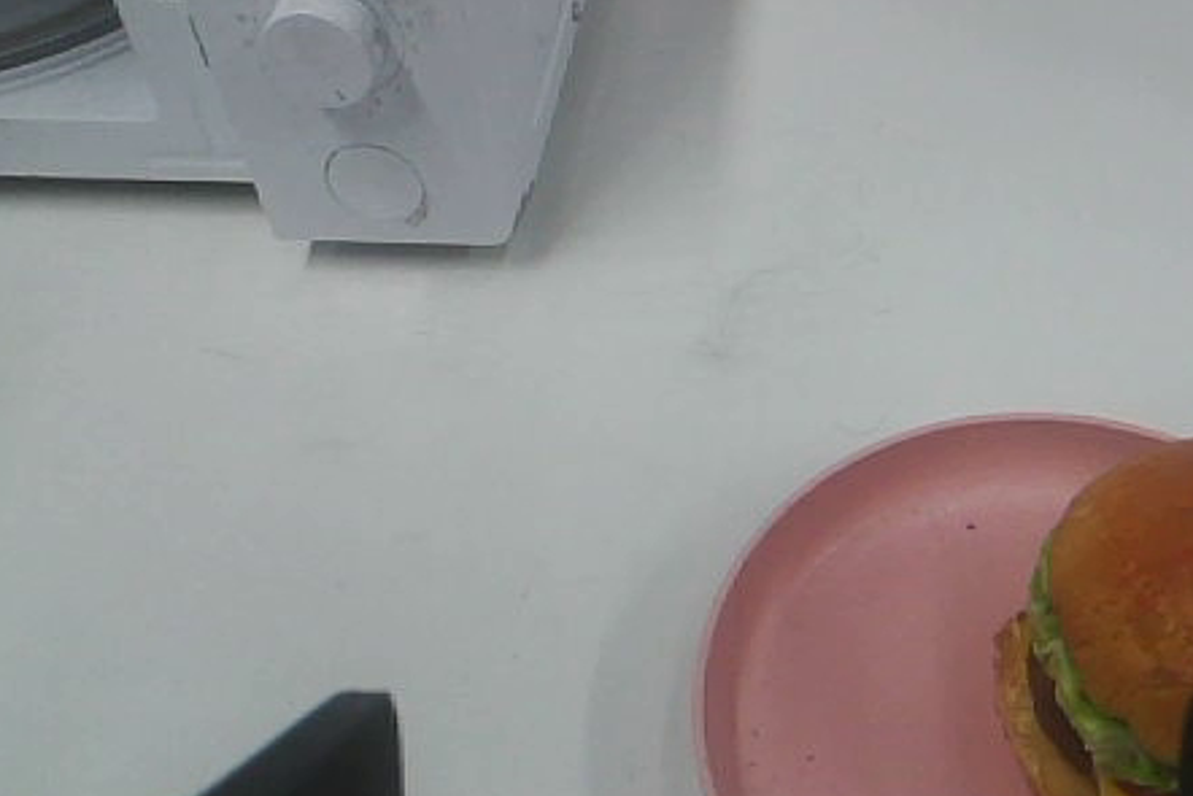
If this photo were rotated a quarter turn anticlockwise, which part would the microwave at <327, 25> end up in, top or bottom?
bottom
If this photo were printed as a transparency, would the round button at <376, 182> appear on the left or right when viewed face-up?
left
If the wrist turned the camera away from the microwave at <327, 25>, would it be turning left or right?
right
